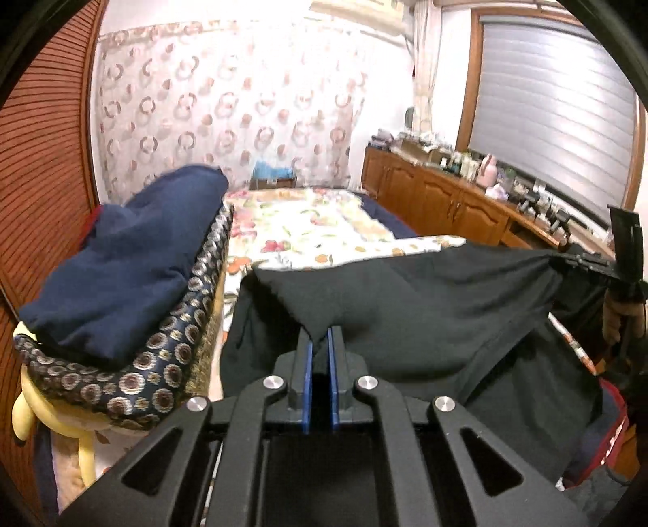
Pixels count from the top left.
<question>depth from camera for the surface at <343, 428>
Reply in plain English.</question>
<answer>The surface at <343, 428> lies at roughly 2.5 inches from the camera.</answer>
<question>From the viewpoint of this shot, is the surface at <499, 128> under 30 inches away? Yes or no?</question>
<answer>No.</answer>
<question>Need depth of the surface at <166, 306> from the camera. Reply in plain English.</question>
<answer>The depth of the surface at <166, 306> is 6.5 inches.</answer>
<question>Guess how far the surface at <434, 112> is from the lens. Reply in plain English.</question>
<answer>The surface at <434, 112> sits 69.4 inches from the camera.</answer>
